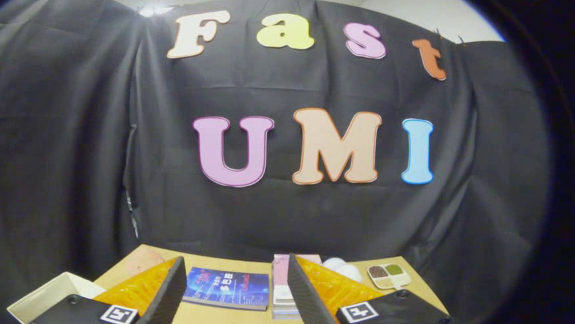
The dark blue book at <227, 288> and the small divided tray at <388, 275> sit about 21.8 in from each other.
The small divided tray at <388, 275> sits 23.9 in from the camera.
Between point <131, 66> and the dark blue book at <227, 288>, the one closer to the camera is the dark blue book at <227, 288>.
Ranking point <77, 121> and point <123, 77> by depth, the farther comes out as point <123, 77>.
